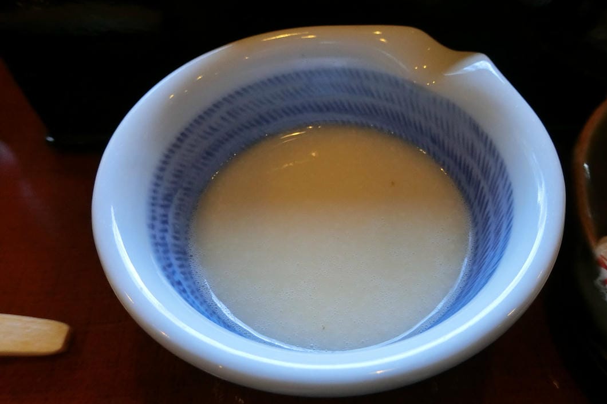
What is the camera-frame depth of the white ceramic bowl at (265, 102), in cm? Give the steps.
Opposite edges: (90, 209), (565, 209)
True span across the line of sight ~ 15.6 cm
Apparent span = 565 - 90 = 475 px
Focal length ~ 500 px
Depth = focal length * true span / apparent span = 500 * 15.6 / 475 = 16.4 cm
